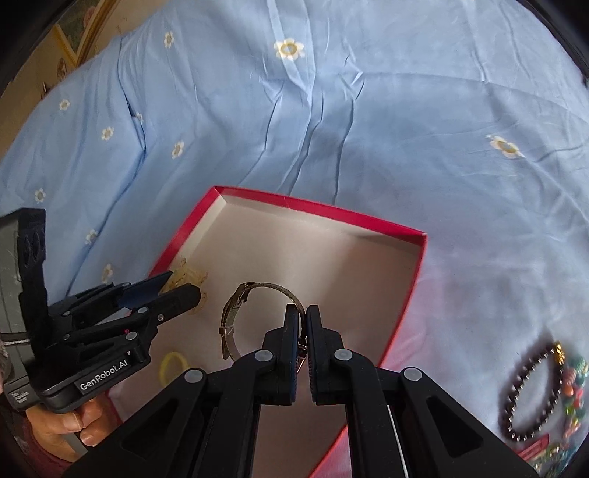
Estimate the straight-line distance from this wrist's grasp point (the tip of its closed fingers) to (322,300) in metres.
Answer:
0.03

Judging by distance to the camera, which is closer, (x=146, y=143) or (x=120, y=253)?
(x=120, y=253)

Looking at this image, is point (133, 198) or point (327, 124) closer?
point (327, 124)

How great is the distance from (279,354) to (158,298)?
9.6 centimetres

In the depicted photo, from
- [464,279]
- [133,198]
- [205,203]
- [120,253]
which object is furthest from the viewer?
[133,198]

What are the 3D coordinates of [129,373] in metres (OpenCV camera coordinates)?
(-0.086, 0.061, 0.077)

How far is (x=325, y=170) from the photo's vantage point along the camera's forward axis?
0.23 metres

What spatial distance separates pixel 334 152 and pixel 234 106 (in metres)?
0.24

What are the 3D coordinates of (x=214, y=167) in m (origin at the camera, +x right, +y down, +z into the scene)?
(-0.141, -0.140, 0.336)

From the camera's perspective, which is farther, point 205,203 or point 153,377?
point 205,203

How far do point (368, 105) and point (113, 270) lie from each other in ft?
1.61

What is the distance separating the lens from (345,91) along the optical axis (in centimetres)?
26.2

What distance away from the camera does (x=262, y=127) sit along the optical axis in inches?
12.65

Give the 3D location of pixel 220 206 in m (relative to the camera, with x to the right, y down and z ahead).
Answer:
(-0.087, -0.051, 0.236)

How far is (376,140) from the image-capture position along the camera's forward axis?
21.5 centimetres

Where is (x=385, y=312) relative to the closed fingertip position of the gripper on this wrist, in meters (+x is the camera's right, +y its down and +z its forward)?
(0.055, 0.003, 0.006)

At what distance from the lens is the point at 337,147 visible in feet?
0.76

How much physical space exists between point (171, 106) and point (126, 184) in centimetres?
26.4

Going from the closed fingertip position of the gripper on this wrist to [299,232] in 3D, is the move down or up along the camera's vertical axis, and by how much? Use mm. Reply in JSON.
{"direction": "up", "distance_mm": 53}

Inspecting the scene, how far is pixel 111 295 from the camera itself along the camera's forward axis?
0.13 metres

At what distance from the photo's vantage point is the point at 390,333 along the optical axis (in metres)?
0.13

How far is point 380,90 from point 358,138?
0.11m

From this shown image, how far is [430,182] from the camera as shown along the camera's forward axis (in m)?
0.17

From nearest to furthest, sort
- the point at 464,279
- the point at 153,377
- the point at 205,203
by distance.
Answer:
the point at 464,279 → the point at 153,377 → the point at 205,203

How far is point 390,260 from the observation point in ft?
0.49

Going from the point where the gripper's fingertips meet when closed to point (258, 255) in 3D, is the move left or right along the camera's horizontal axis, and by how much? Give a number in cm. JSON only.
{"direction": "left", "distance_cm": 3.6}

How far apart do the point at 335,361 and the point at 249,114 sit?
0.38m
